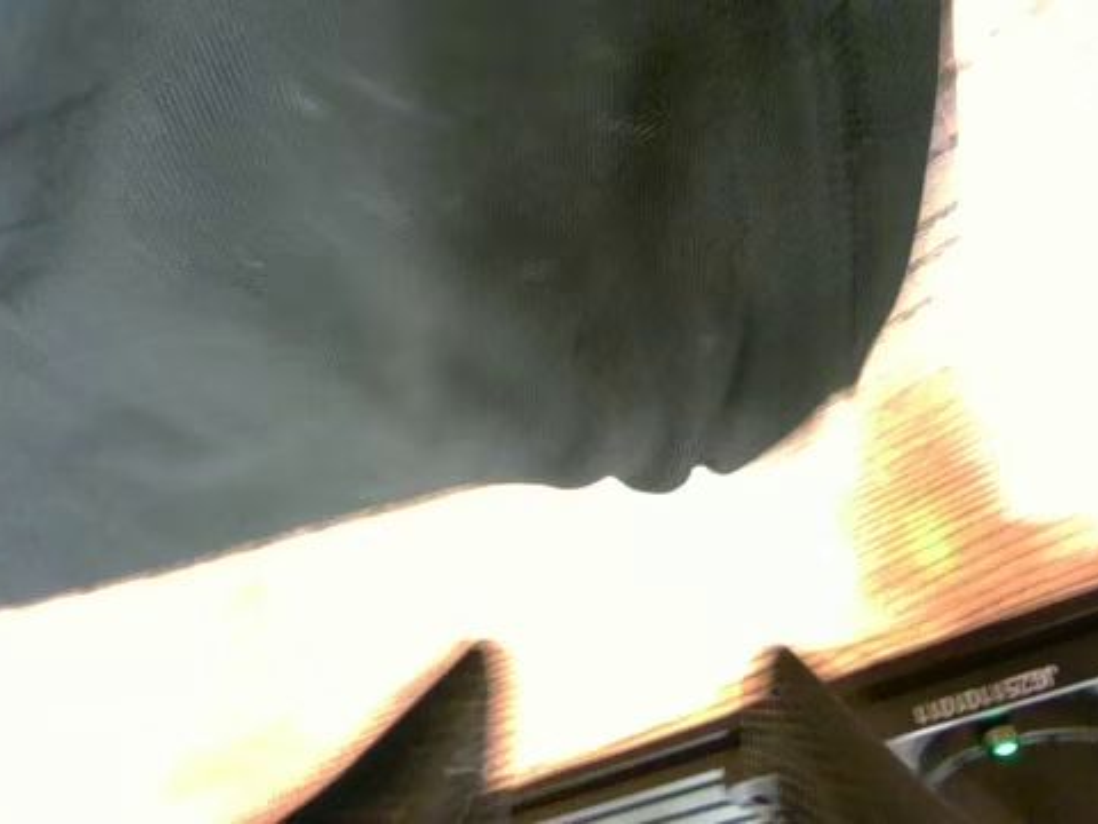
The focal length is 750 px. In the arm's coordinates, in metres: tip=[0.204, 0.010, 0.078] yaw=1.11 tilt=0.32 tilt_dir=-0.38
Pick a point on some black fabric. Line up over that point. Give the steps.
Black fabric: at (355, 252)
Going straight down, the gripper lands at: (617, 299)
Error right in the image: about -0.054 m
Error up in the image: about 0.010 m
Image right, in the arm's axes = (cos(yaw), sin(yaw)) = (cos(1.11), sin(1.11)) = (0.445, 0.896)
Image up, in the arm's axes = (-sin(yaw), cos(yaw)) = (-0.896, 0.445)
Move = error right * image right + error up * image up = -0.054 * (0.445, 0.896) + 0.010 * (-0.896, 0.445) = (-0.033, -0.044) m
Target = tip + move = (0.204, 0.010) + (-0.033, -0.044) = (0.171, -0.034) m
Length of the move = sqrt((-0.033)^2 + (-0.044)^2) = 0.055 m
Lined up already (within 0.02 m)? 0.055 >= 0.02, so no
